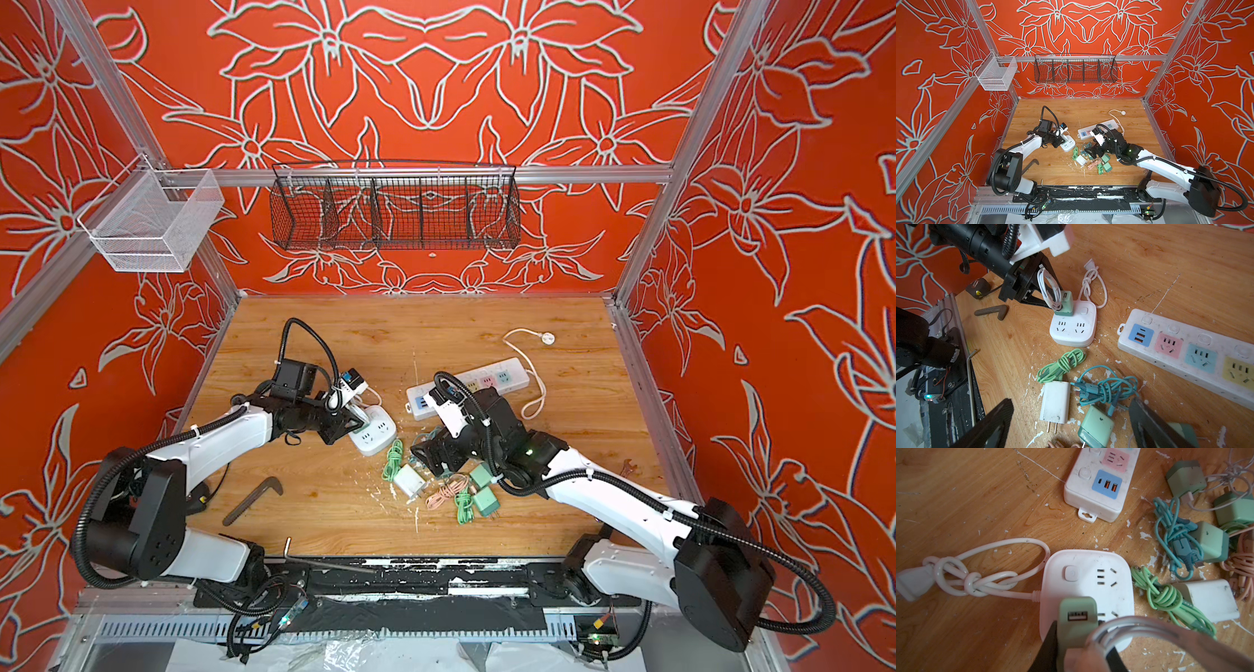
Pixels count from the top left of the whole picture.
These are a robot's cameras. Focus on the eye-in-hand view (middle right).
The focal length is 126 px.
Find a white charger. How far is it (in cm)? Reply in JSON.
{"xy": [1055, 402], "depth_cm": 21.3}
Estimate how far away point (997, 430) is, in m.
0.078
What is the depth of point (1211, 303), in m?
0.248
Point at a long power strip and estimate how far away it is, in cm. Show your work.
Location: (1186, 348)
Endpoints: (1182, 377), (1204, 329)
Size in the image = sqrt((1204 - 1182)**2 + (377 - 329)**2) = 53 px
Real size ~ 8.2 cm
Depth = focal length * real size / size in the image = 126 * 8.2 / 53 = 19.5 cm
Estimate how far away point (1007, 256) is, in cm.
17.4
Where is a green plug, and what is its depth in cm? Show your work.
Location: (1064, 303)
Endpoints: (1063, 315), (1065, 291)
Size in the image = sqrt((1065 - 1063)**2 + (315 - 291)**2) = 24 px
Real size ~ 5.0 cm
Depth = focal length * real size / size in the image = 126 * 5.0 / 24 = 26.2 cm
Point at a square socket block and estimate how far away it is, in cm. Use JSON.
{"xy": [1076, 332], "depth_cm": 25.9}
